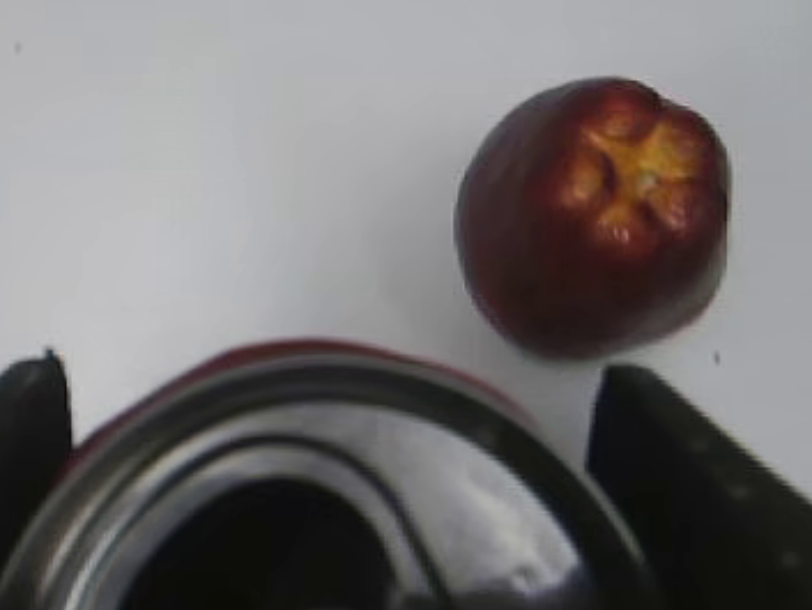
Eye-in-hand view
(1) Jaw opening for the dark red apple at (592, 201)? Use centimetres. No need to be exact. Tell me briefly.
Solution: Something like 7 cm.
